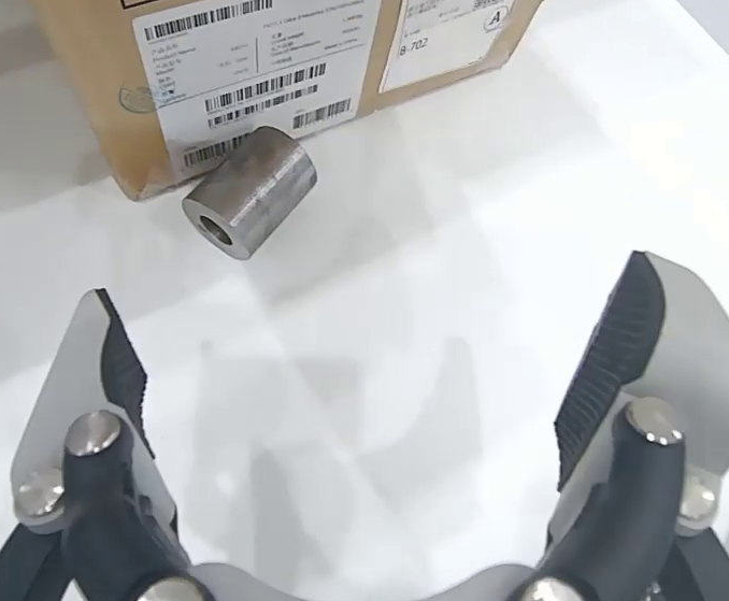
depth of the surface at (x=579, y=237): 27cm.
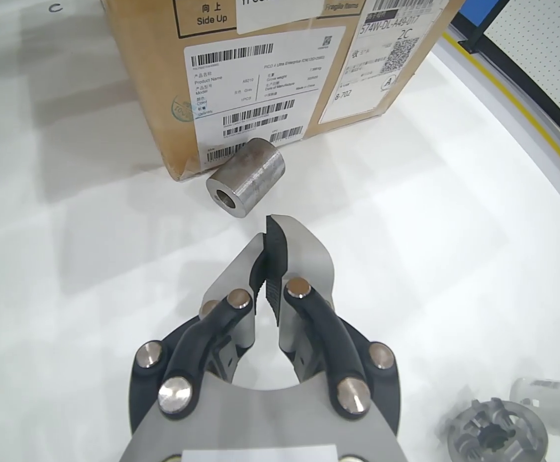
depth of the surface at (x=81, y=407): 14cm.
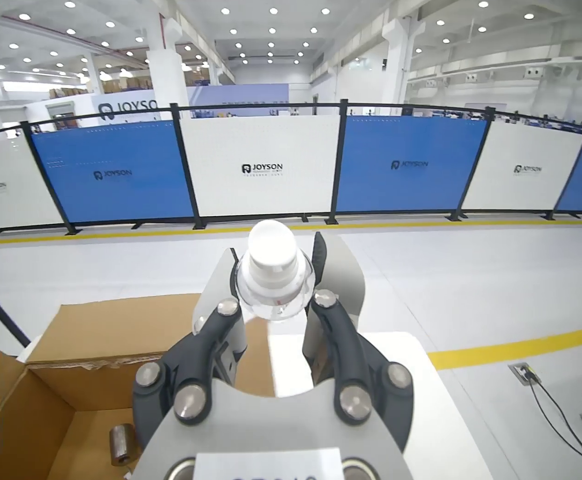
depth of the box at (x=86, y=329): 35cm.
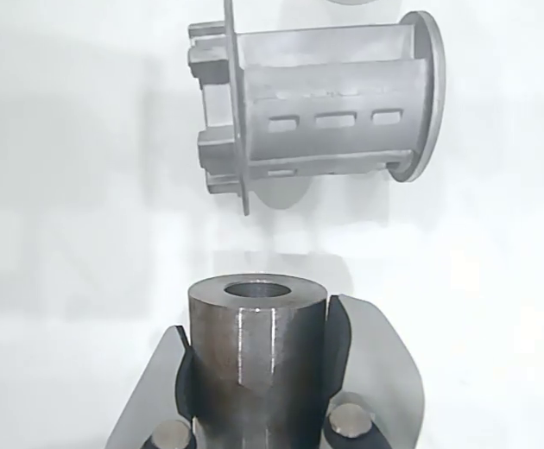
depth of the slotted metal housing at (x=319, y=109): 11cm.
